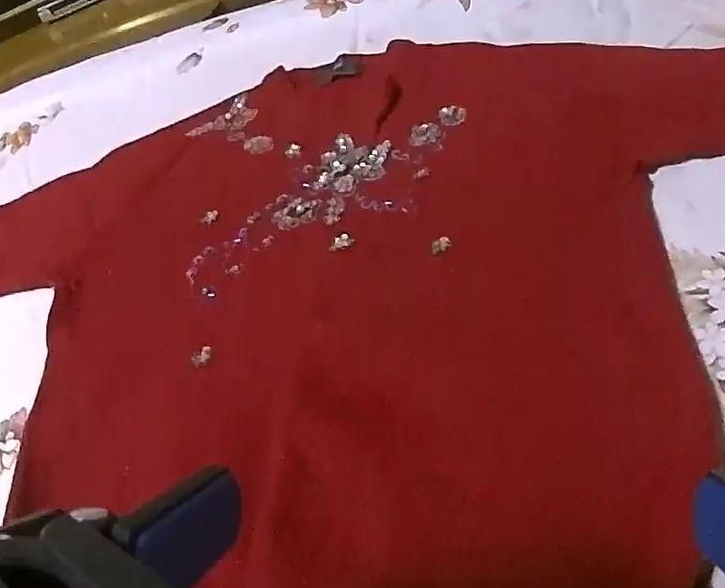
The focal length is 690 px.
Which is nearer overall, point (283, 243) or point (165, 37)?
point (283, 243)

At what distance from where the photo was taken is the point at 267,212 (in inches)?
19.85

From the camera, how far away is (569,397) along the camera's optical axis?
0.34m

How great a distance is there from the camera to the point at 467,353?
0.38 meters

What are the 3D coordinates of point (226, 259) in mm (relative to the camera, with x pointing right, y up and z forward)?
(-96, 24, 483)

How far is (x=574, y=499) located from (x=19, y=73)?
1.23m

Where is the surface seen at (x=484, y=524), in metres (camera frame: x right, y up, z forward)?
(0.056, -0.109, 0.312)

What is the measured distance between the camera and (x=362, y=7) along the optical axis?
69.4 centimetres

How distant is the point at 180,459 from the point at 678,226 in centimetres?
33.2

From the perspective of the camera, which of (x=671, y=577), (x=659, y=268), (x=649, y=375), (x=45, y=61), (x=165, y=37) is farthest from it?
(x=45, y=61)

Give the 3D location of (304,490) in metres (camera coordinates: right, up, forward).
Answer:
(-0.032, -0.101, 0.351)

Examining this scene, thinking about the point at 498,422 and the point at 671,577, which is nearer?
the point at 671,577

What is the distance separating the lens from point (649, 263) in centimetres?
38.1

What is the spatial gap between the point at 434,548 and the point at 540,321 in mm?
140

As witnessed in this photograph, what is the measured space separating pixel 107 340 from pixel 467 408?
0.26 m

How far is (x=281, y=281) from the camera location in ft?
1.48

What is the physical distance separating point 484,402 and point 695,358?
0.11 m

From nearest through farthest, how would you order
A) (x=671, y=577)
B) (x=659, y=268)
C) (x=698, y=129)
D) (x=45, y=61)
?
(x=671, y=577)
(x=659, y=268)
(x=698, y=129)
(x=45, y=61)

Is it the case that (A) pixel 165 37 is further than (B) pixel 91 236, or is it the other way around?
(A) pixel 165 37

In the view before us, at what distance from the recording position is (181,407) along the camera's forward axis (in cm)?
40.7

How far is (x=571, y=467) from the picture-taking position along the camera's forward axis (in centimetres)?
31.7

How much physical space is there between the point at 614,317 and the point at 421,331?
0.11 m

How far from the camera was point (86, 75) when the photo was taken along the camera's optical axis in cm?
77.6
